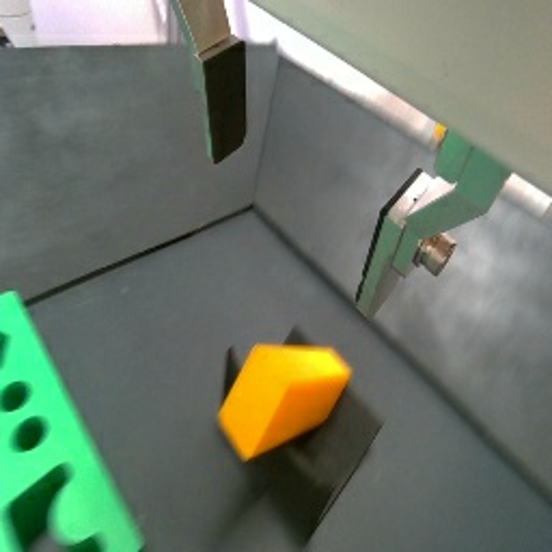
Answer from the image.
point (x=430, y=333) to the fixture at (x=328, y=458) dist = 193 mm
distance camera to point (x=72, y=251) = 400 mm
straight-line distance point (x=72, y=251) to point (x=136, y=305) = 90 mm
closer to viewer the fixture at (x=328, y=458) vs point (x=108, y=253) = the fixture at (x=328, y=458)
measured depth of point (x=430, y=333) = 425 mm
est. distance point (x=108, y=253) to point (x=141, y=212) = 59 mm
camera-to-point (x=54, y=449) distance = 244 mm
